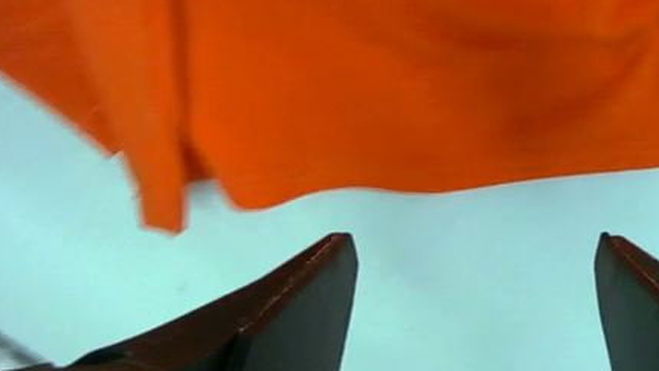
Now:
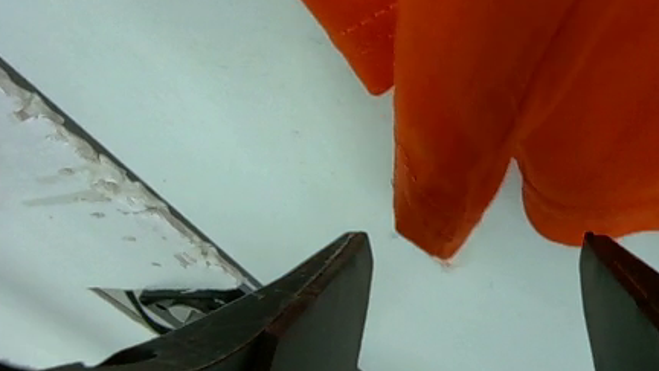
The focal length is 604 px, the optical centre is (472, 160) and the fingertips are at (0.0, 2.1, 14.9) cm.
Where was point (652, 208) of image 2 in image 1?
[318, 167]
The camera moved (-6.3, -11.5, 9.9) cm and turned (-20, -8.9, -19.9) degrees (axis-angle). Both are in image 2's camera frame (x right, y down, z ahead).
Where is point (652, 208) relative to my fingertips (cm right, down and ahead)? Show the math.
Same point in image 1: (318, 167)
Lens distortion: small
Corrected for the turn = (318, 167) rotated by (20, 8.9, 19.9) degrees = (451, -86)
Parallax in y = -86 - 208 = -294 px
Pixels from centre = -86 - 160 = -246 px
Depth = (focal length * move down - pixels from centre * move ahead) / parallax = (604 * (-11.5) - (-246) * 9.9) / (-294) = (-6946 - (-2435.4)) / (-294) = -4510.6 / (-294) = 15.3 cm
Right of the camera = (x - centre x) * depth / focal length = (652 - 472) * 15.3 / 604 = 4.6 cm
Down from the camera = (y - centre y) * depth / focal length = (208 - 160) * 15.3 / 604 = 1.2 cm
Offset = (right, down, depth) - fingertips = (4.6, 1.2, 15.3) - (0.0, 2.1, 14.9) = (4.6, -0.9, 0.4) cm
Between the fingers? maybe
